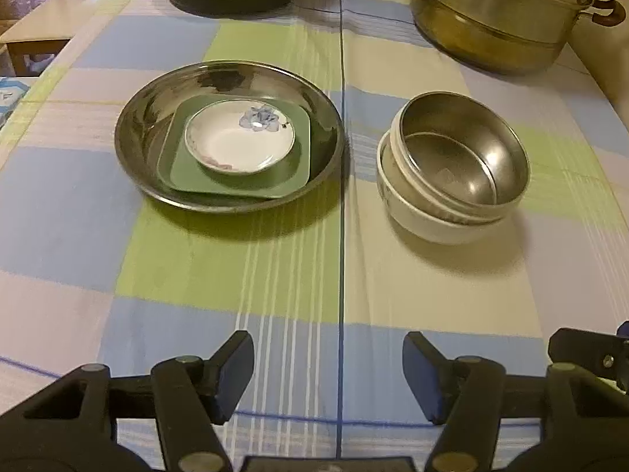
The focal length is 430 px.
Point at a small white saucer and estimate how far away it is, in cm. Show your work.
Position in the image: (238, 138)
Edge pixels: (184, 137), (294, 137)
Size in the image = 294 - 184 = 110 px
True size ~ 10.5 cm
Depth = focal length * true size / size in the image = 430 * 10.5 / 110 = 41.0 cm
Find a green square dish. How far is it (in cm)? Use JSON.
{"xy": [177, 166], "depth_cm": 38.3}
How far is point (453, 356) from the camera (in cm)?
31.4
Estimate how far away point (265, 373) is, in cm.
28.9
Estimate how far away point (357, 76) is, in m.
0.515
